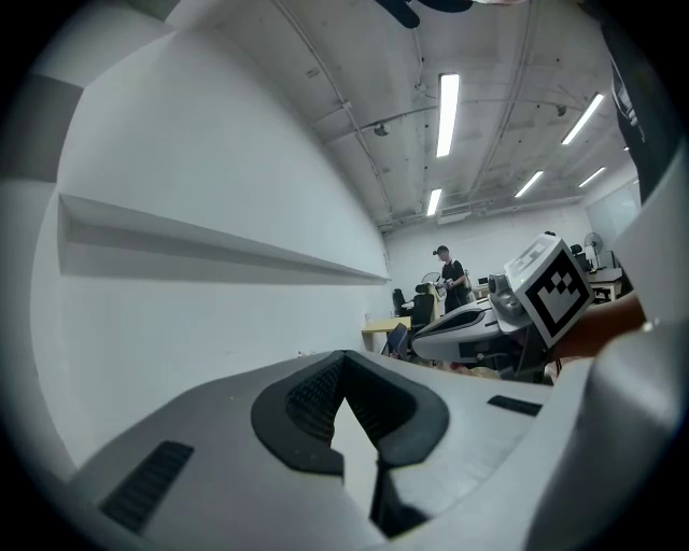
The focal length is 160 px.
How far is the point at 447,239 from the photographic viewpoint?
4.213m

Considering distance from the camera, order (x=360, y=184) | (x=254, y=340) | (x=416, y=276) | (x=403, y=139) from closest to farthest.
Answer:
(x=254, y=340), (x=403, y=139), (x=360, y=184), (x=416, y=276)

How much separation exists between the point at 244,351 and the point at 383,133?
85.80 inches

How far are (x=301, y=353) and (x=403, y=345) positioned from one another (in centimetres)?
93.8

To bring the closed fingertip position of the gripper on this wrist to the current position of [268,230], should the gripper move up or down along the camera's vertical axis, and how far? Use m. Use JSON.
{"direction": "up", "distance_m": 0.246}

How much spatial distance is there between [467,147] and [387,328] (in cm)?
343.8

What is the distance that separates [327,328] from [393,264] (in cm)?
387.2

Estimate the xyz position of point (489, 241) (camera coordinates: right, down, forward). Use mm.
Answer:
(4198, -914, 3725)

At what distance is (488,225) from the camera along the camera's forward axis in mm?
3755

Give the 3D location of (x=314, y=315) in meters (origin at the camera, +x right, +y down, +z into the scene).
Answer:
(-0.210, 0.314, 1.162)

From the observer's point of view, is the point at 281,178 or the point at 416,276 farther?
the point at 416,276

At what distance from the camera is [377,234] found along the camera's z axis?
3.914 metres

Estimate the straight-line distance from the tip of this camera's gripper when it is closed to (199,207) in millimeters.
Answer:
614

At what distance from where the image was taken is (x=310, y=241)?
1.005 meters

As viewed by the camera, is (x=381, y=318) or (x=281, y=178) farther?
(x=381, y=318)

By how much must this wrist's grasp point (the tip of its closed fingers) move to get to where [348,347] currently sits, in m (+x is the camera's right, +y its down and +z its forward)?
(0.040, 0.695, 1.449)

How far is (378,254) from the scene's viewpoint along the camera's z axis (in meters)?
3.338

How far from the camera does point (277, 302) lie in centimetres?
86.1

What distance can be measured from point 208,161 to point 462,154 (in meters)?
3.759

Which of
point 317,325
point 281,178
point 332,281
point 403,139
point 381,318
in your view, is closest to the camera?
point 281,178

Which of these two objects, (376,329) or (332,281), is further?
(376,329)

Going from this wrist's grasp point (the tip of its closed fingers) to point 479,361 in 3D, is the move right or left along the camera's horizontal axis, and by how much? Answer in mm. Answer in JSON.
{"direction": "right", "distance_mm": 128}

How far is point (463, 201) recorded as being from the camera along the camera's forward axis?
361.3 cm

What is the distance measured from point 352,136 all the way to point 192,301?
7.251ft

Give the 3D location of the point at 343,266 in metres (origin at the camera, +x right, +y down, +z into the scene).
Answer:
(0.004, -0.062, 1.458)

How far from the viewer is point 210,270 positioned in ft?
1.808

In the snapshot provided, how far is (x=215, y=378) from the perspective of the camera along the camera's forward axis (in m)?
0.459
